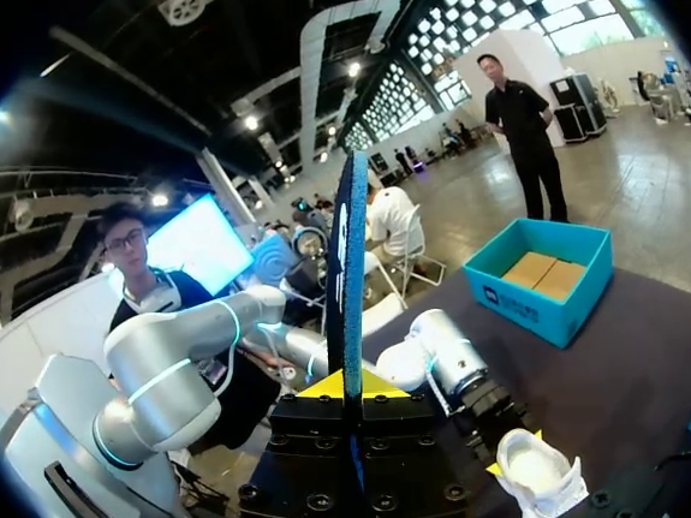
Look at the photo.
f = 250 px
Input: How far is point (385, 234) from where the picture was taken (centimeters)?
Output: 225.9 cm
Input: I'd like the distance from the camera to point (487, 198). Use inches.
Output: 140.2 in
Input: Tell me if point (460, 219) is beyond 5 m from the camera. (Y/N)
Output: N
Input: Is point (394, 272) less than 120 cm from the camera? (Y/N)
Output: N
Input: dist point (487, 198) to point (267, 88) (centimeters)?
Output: 550.3 cm
